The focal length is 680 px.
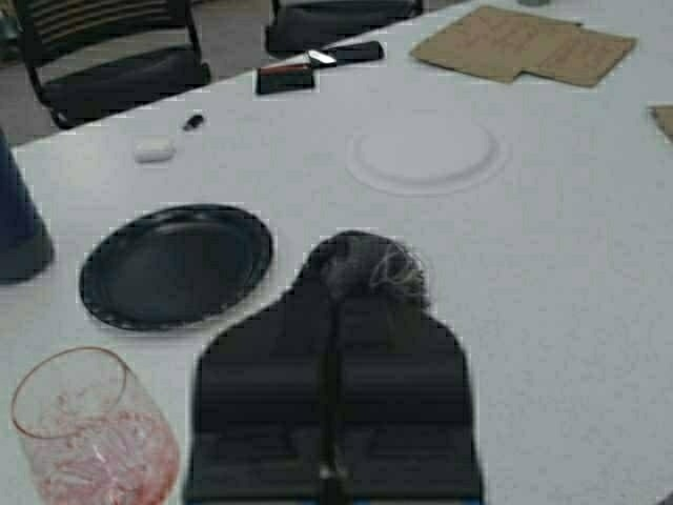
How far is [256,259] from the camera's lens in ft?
2.497

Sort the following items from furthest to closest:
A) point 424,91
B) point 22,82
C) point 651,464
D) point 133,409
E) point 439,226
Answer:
point 22,82 → point 424,91 → point 439,226 → point 651,464 → point 133,409

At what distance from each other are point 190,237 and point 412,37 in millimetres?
632

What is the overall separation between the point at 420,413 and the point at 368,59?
1099 mm

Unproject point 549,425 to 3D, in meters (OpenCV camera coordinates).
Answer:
(0.155, 0.159, 0.570)

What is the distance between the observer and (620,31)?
1.188 m

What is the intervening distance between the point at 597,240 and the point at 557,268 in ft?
0.223

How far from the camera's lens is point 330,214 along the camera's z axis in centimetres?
82.7

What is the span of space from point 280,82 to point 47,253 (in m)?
0.471

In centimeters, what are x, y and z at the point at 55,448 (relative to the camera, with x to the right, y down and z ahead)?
(-15.5, 10.7, 34.1)

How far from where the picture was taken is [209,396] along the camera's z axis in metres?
0.109

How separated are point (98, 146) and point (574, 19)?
33.68 inches

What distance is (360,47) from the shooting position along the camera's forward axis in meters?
1.189

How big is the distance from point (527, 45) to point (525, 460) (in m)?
0.796

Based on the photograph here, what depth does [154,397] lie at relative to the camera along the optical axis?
0.624 m

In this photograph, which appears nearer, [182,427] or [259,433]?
[259,433]

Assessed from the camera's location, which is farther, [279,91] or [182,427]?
[279,91]

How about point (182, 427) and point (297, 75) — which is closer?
point (182, 427)

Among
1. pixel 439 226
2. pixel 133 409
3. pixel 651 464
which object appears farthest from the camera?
pixel 439 226

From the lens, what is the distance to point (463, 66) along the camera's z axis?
1.099 m

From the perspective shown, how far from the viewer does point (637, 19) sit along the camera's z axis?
1224mm

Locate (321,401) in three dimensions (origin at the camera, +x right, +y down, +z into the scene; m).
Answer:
(-0.007, 0.027, 0.111)

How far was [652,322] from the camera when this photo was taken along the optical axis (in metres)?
0.650
